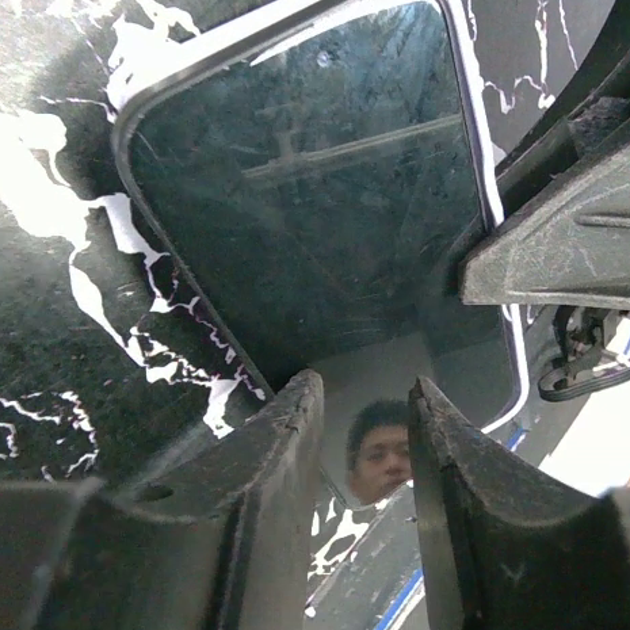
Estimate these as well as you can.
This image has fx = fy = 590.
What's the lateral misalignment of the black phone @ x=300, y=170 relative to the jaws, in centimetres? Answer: I'd say 1.3 cm left.
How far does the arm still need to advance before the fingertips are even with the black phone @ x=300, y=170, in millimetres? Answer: 22 mm from the fingertips.
